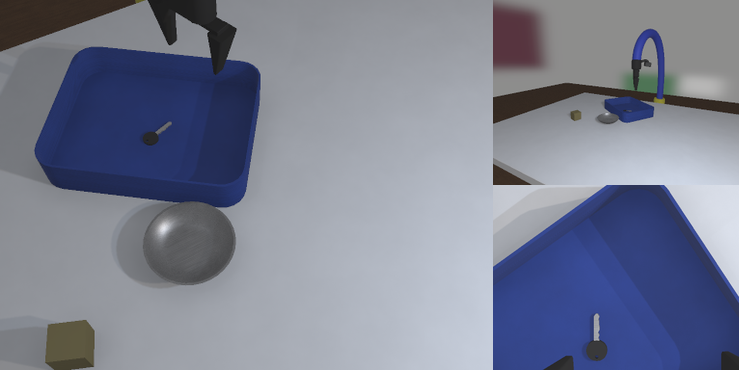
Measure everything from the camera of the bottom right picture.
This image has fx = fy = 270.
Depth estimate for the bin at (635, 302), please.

Close to 29.5 cm.

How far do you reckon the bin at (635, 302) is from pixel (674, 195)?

12.1 cm or so.

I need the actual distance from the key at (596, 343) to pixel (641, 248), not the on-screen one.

Roughly 11.3 cm.

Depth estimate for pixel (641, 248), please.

28.8 cm, roughly.

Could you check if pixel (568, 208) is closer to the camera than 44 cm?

Yes.

